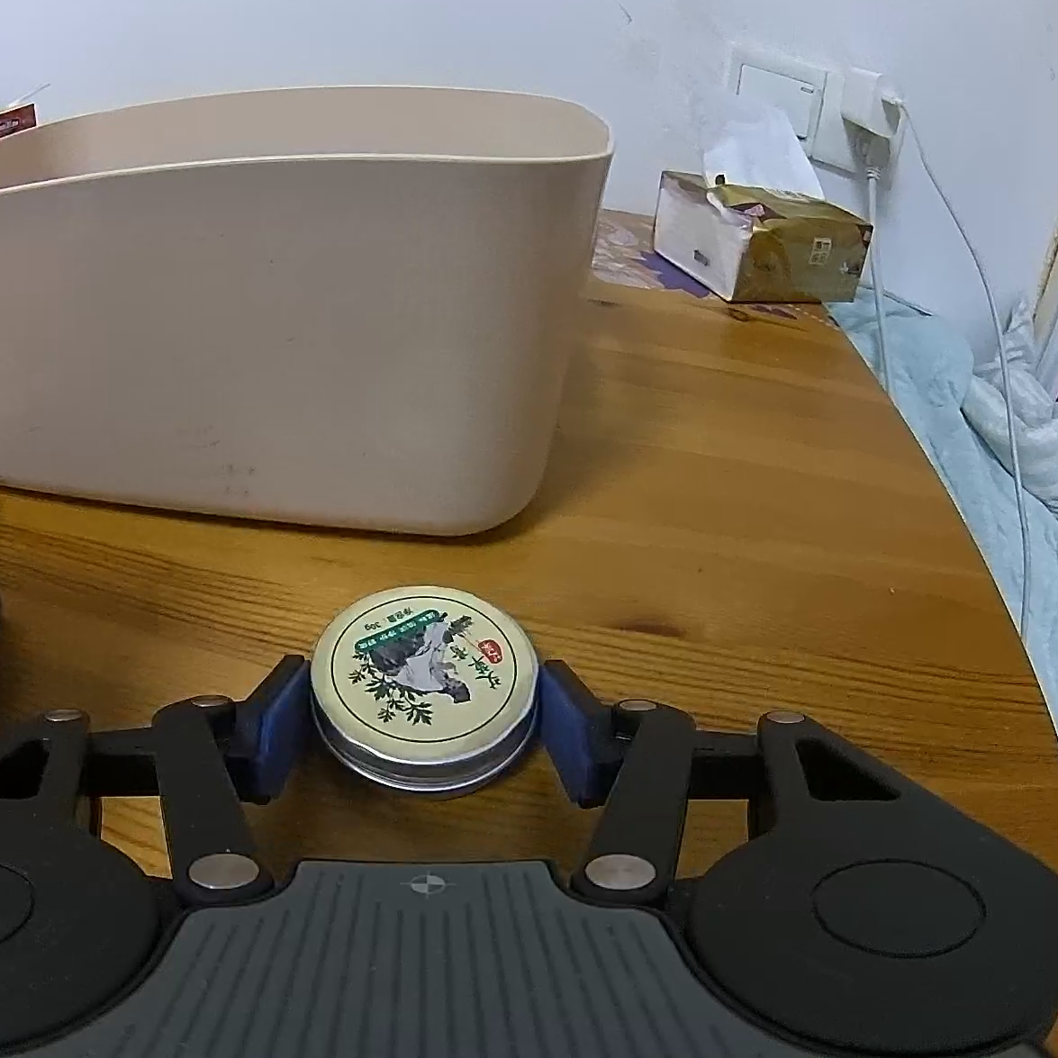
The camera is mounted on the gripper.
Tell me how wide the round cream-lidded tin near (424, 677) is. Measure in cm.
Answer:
About 4.5 centimetres.
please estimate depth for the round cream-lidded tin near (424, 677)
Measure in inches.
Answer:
About 5.2 inches.
